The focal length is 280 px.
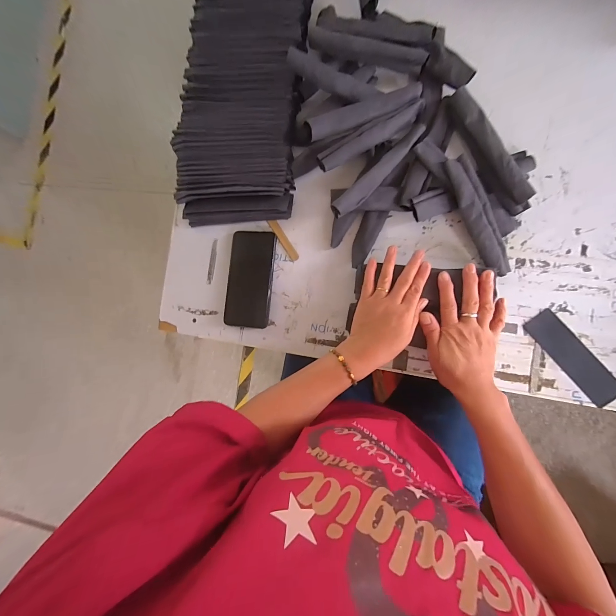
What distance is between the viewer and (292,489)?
8.80 inches

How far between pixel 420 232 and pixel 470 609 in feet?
1.377

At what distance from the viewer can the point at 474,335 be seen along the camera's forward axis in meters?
0.379

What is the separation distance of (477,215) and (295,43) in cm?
39.4

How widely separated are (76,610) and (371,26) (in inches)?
27.18

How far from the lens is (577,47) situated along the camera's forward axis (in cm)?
42.4

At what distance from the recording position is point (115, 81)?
164.2 cm

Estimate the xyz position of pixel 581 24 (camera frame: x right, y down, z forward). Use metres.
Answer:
(0.405, -0.420, 0.417)

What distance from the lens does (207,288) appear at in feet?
1.679

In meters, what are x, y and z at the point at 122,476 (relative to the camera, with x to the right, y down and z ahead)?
(-0.167, 0.151, 0.253)

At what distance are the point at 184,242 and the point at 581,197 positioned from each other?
63.8 centimetres

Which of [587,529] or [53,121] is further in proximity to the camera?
[53,121]

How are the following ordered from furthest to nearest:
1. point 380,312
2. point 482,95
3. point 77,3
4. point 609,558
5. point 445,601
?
point 77,3, point 609,558, point 482,95, point 380,312, point 445,601

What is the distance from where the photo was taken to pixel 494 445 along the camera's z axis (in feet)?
1.129

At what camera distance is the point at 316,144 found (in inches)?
17.60

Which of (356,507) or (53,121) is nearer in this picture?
(356,507)

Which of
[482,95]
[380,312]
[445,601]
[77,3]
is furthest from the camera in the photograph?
[77,3]

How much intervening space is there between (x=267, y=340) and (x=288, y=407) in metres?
0.143

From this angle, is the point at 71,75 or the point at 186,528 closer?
the point at 186,528

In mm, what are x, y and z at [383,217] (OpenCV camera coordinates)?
(120, -144, 449)

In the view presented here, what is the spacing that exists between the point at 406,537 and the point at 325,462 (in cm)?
8.2

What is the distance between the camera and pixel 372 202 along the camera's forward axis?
446mm

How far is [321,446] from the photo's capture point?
0.280 metres
